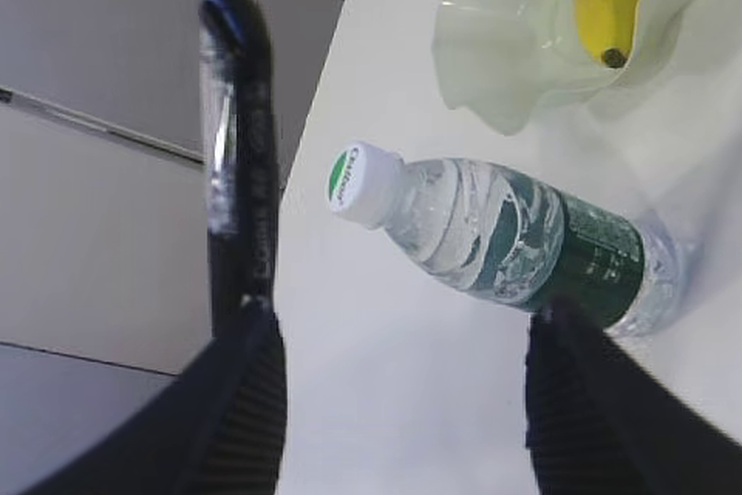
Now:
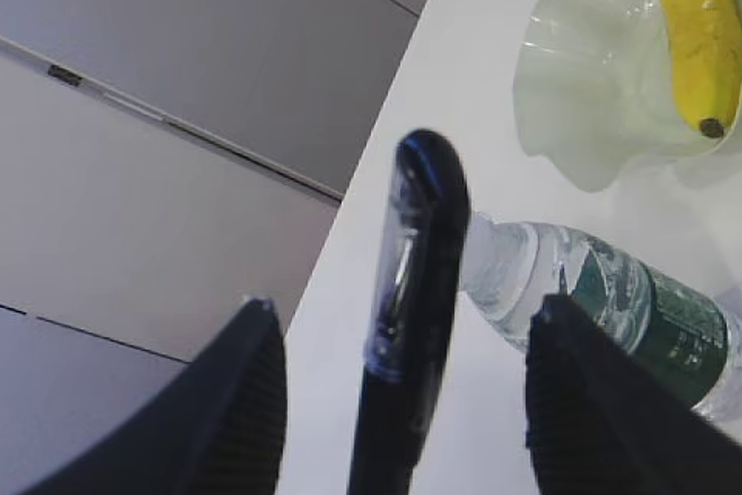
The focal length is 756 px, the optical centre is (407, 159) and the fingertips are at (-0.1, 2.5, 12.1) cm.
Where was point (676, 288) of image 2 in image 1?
[588, 209]
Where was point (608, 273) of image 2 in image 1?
[521, 200]
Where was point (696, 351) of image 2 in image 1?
[613, 266]
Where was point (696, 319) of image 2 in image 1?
[610, 236]
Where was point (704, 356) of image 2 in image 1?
[621, 270]
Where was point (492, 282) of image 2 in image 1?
[413, 222]
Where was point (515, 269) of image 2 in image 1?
[434, 208]
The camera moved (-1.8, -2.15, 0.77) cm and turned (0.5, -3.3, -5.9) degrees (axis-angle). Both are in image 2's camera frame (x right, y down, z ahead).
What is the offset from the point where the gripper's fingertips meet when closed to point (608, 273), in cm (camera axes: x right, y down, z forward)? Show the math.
In image 1: (521, 200)
Lens distortion: small
Without the rotation = (521, 200) rotated by (-0.5, 3.3, 5.9) degrees = (561, 221)
Parallax in y = 221 - 273 = -52 px
Pixels from centre = 221 - 159 = 62 px
Depth = (focal length * move down - pixels from centre * move ahead) / parallax = (756 * (-2.15) - 62 * 0.77) / (-52) = (-1625.4 - 47.74) / (-52) = -1673.14 / (-52) = 32.2 cm
Right of the camera = (x - centre x) * depth / focal length = (608 - 407) * 32.2 / 756 = 8.6 cm
Down from the camera = (y - centre y) * depth / focal length = (273 - 159) * 32.2 / 756 = 4.9 cm
From the fingertips = (right, down, depth) - fingertips = (8.6, 4.9, 32.2) - (-0.1, 2.5, 12.1) = (8.7, 2.4, 20.1) cm
Is that point where the fingertips would close? no
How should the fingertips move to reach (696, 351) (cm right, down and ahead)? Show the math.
In image 1: (613, 266)
Lens distortion: small
Without the rotation = (613, 266) rotated by (-0.5, 3.3, 5.9) degrees = (648, 298)
Parallax in y = 298 - 351 = -53 px
Pixels from centre = 298 - 159 = 139 px
Depth = (focal length * move down - pixels from centre * move ahead) / parallax = (756 * (-2.15) - 139 * 0.77) / (-53) = (-1625.4 - 107.03) / (-53) = -1732.43 / (-53) = 32.7 cm
Right of the camera = (x - centre x) * depth / focal length = (696 - 407) * 32.7 / 756 = 12.5 cm
Down from the camera = (y - centre y) * depth / focal length = (351 - 159) * 32.7 / 756 = 8.3 cm
From the fingertips = (right, down, depth) - fingertips = (12.5, 8.3, 32.7) - (-0.1, 2.5, 12.1) = (12.6, 5.8, 20.6) cm
Is that point where the fingertips would close? no
